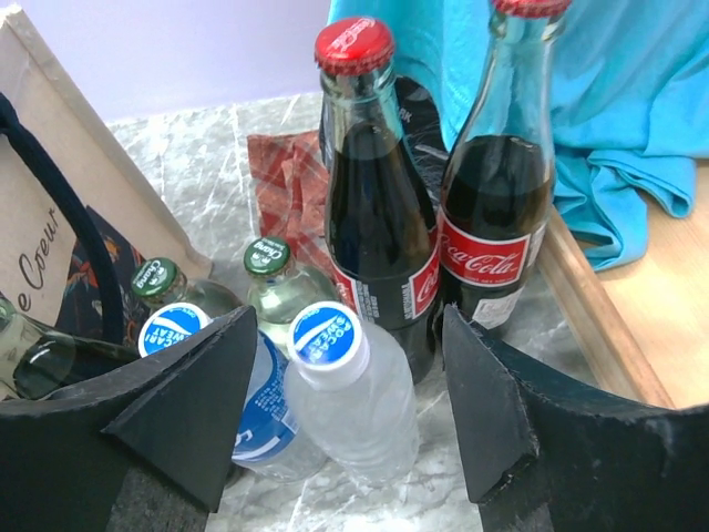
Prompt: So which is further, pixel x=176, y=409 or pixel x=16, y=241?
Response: Pixel x=16, y=241

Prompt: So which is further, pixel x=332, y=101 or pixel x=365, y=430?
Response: Pixel x=365, y=430

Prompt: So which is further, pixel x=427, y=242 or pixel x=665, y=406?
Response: Pixel x=665, y=406

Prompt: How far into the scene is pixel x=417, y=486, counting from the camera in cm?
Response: About 32.0 centimeters

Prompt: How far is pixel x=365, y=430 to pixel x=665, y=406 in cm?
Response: About 21.2 centimeters

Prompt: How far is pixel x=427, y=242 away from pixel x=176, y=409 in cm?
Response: About 15.6 centimeters

